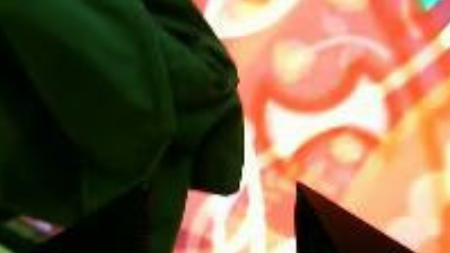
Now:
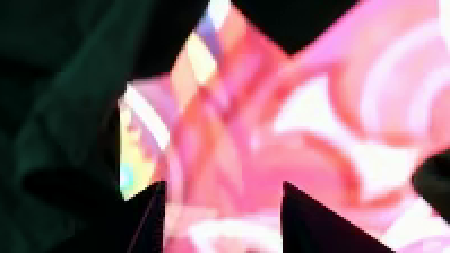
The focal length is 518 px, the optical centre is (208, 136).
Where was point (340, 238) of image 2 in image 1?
on the gripper
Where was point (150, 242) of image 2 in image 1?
on the gripper
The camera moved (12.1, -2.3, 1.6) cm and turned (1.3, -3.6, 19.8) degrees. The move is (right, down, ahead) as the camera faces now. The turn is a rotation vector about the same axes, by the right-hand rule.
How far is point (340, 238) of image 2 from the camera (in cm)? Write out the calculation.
Same point in image 1: it moves with the camera, so can't triangulate
Depth: about 12.3 cm
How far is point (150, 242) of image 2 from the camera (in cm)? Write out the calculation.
Same point in image 1: it moves with the camera, so can't triangulate
Depth: about 14.4 cm
